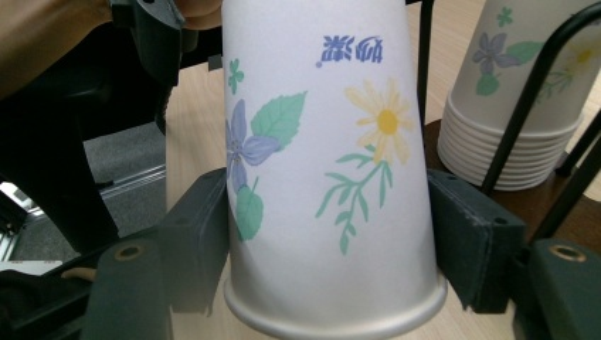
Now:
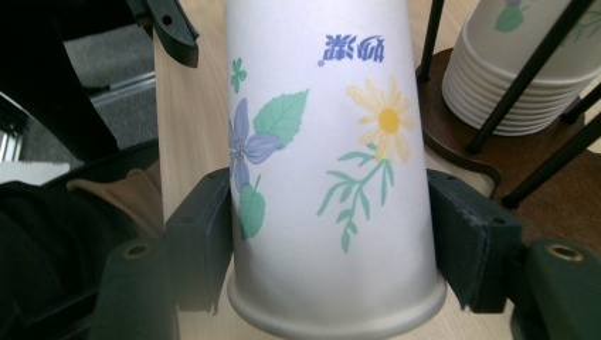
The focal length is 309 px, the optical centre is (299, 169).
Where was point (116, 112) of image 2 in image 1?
[117, 206]
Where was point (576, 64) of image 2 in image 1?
[554, 118]
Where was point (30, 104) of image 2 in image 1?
[39, 195]
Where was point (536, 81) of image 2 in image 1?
[523, 135]
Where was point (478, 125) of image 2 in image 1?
[479, 182]
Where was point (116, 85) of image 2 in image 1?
[120, 181]
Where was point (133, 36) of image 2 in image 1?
[140, 135]
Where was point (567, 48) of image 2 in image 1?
[543, 105]
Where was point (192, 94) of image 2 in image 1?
[200, 172]
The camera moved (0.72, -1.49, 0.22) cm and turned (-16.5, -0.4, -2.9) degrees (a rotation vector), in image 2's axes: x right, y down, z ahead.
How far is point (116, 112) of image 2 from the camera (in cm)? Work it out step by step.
Match in image 1: (117, 206)
Lens distortion: small
With the camera's turn undone = (117, 206) rotated by (16.5, 0.4, 2.9) degrees = (118, 107)
Disparity in y = 107 - 112 = -5 px, too small to triangulate
Estimated depth ~ 118.4 cm
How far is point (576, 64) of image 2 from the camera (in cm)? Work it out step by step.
Match in image 1: (554, 118)
Lens distortion: small
With the camera's turn undone = (554, 118) rotated by (16.5, 0.4, 2.9) degrees = (586, 34)
Disparity in y = 34 - 64 = -30 px
Pixels from centre = 34 - 169 = -135 px
Depth = (focal length * move down - pixels from centre * move ahead) / disparity = (309 * (-1.49) - (-135) * 0.22) / (-30) = (-460.41 - (-29.7)) / (-30) = -430.71 / (-30) = 14.4 cm
